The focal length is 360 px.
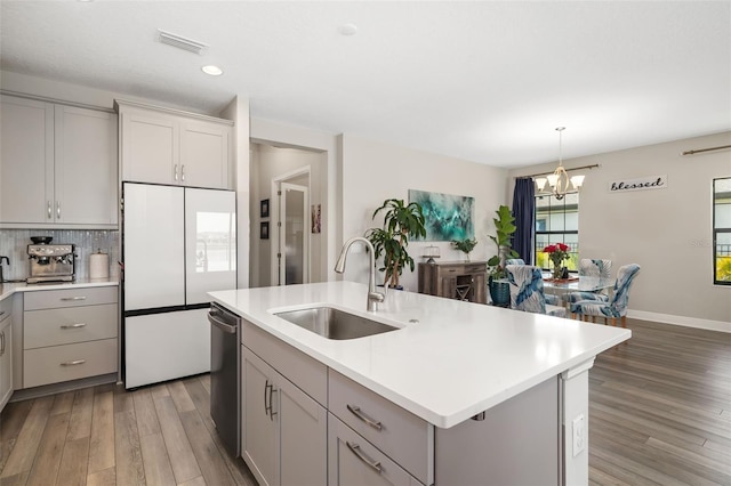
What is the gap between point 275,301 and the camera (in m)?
2.07

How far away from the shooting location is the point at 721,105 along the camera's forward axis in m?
3.71

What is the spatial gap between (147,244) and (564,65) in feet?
11.9

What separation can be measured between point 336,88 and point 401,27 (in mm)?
1090

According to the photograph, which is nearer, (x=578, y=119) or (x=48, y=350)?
(x=48, y=350)

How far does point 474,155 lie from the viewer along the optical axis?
601 centimetres

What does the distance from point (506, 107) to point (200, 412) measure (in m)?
3.94

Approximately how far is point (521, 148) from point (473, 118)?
1803 mm

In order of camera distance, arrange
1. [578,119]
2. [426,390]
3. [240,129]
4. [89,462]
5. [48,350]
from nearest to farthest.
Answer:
[426,390], [89,462], [48,350], [240,129], [578,119]

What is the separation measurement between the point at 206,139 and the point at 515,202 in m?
5.63

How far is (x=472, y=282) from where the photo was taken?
5938 millimetres

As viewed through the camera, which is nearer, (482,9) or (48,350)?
(482,9)

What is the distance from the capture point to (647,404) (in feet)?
8.63

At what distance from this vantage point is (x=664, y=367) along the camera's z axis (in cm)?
335

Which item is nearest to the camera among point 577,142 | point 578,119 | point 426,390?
point 426,390

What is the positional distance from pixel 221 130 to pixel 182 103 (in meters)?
0.53

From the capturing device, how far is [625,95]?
3.43 meters

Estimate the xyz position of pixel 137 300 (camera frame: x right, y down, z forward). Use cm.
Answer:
(-184, 47, 290)

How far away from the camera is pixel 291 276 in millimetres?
5684

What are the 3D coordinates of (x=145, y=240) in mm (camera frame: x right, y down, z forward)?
(-1778, -23, 2904)

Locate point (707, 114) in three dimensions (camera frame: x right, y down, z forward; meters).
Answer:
(3.79, -1.42, 3.98)

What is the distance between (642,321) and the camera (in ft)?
17.1
